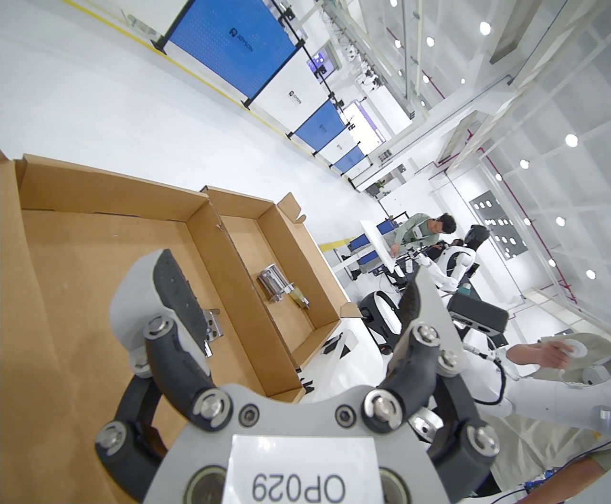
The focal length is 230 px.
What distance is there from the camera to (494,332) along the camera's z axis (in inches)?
10.67

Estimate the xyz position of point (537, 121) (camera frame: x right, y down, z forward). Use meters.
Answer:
(4.937, -2.770, 4.188)

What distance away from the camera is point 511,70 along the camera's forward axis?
370.1 cm

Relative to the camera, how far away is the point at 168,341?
0.233 feet

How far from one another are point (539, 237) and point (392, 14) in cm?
661.5

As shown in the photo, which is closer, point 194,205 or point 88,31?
point 194,205

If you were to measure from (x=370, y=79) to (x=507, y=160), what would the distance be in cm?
423.0

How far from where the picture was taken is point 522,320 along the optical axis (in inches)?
223.56

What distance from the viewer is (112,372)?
0.673 ft

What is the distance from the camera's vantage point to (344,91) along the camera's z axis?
5.638 metres

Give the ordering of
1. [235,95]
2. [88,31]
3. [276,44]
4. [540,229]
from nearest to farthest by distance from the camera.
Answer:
[88,31]
[276,44]
[235,95]
[540,229]

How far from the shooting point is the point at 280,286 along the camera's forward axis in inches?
16.98

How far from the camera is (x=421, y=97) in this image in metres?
5.781

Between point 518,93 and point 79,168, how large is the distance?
644.2 cm

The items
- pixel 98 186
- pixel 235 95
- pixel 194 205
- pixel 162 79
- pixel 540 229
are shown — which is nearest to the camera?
pixel 98 186

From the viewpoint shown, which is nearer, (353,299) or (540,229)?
(353,299)

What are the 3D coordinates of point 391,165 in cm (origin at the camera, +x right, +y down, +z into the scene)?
(243.4, -235.7, 579.9)

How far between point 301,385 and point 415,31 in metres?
6.404

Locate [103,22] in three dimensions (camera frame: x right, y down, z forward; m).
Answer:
(-1.513, -1.845, 1.552)

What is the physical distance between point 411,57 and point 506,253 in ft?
18.096

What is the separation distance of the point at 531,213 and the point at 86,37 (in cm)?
901.8

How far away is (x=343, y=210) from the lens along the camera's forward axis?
15.180 ft

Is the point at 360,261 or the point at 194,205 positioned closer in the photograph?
the point at 194,205
